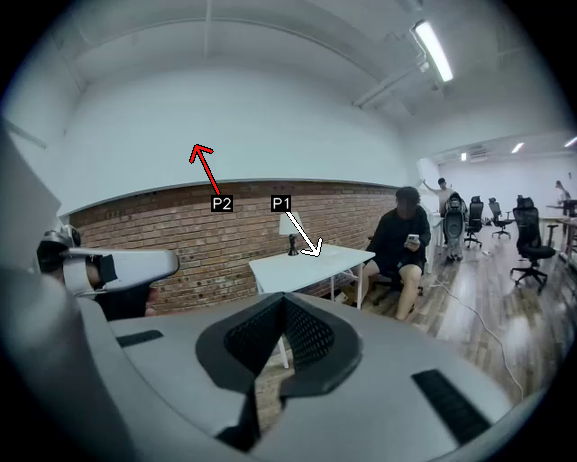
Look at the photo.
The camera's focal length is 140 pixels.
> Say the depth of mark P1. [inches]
Maybe 41.6 inches.
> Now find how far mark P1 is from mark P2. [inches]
Best guess: 51.5 inches.
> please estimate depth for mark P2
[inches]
Maybe 34.6 inches.
